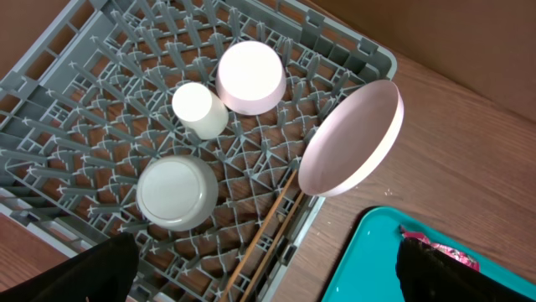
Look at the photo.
My fingers vs the teal serving tray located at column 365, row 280: how far apart, left to right? Roughly is fine. Write numbers in words. Answer: right: sixteen centimetres
Where along the depth axis is the teal serving tray, counting from the camera? Roughly is fine. Write numbers in words. Answer: forty-five centimetres
Do you know how far the fingertips are from the white cup located at column 177, row 183? Roughly is fine. Write numbers in words. Answer: thirty-one centimetres
how far till the fingertips are even with the pale-pink dish located at column 249, row 78
Roughly is fine. Write numbers in words. Answer: thirty-five centimetres
how far till the fingertips are even with the pink dish located at column 353, row 141
Roughly is fine. Write numbers in words. Answer: twenty-eight centimetres
Up or down relative to the camera picture to get the arm pointing at the teal serving tray? Answer: down
If the gripper were to line up with the pale-pink dish located at column 249, row 78, would it shift left or right? Answer: left
